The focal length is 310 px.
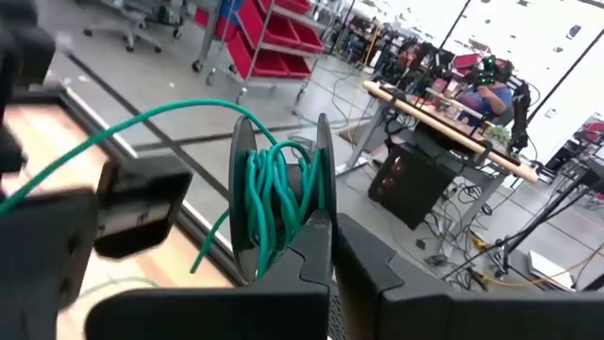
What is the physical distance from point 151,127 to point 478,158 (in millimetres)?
2135

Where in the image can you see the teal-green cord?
(278, 193)

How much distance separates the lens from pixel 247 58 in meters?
2.833

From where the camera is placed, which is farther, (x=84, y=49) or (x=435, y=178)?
(x=84, y=49)

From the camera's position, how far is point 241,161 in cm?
12.2

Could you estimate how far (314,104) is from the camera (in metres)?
3.954

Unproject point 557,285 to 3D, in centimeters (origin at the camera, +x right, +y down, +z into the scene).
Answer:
(173.0, 77.5, 205.5)

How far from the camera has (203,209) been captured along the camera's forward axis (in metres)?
1.561

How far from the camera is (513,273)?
2.178 metres

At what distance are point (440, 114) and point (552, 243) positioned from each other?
1939mm

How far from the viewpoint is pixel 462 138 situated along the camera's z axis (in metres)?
1.852

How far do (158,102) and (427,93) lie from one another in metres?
1.997

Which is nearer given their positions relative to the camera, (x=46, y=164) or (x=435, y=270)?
(x=46, y=164)

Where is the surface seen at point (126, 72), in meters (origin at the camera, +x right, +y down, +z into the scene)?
(-1.463, -0.825, 2.506)

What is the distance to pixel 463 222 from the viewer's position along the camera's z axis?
230.7cm

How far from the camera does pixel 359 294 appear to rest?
72 mm

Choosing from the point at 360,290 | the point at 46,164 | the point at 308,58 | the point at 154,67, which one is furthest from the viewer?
the point at 308,58

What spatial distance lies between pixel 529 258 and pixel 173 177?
2810mm
